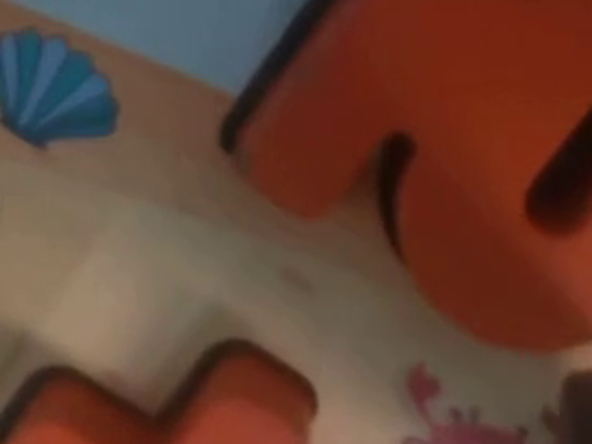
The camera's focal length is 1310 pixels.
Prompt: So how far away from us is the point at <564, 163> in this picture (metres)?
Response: The depth is 0.116 m.

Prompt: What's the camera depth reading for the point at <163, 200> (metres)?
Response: Roughly 0.120 m.

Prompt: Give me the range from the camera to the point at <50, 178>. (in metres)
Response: Somewhere near 0.120 m.

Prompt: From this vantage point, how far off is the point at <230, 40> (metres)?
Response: Depth: 0.115 m.

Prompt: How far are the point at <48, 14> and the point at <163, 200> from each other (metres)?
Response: Estimated: 0.019 m.

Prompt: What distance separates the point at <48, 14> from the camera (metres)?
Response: 0.115 m or so.

